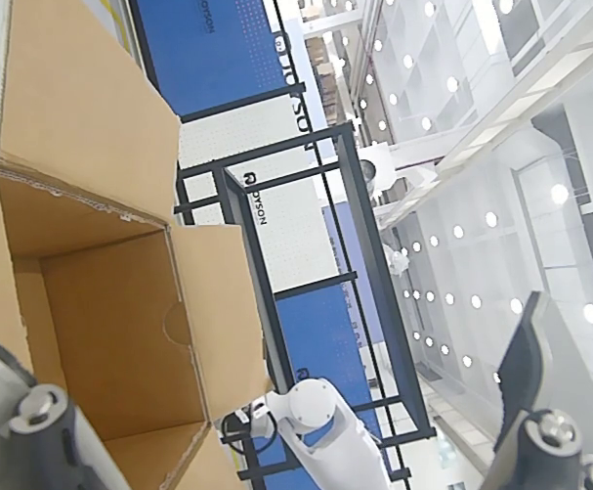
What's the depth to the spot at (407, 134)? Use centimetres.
Looking through the camera, the spot at (407, 134) is about 621.5 centimetres away.
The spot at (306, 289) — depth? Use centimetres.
The range from the camera to the spot at (306, 289) is 338.7 centimetres.
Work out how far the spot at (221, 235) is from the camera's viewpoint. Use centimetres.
The distance from the camera to the spot at (221, 235) is 59.7 centimetres.
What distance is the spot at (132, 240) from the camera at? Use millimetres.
The distance from the camera to the spot at (132, 240) is 528 millimetres.
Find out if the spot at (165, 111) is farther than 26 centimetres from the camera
yep
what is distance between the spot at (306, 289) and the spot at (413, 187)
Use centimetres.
Straight-line distance, the spot at (306, 289) to the spot at (413, 187): 344.7 centimetres.
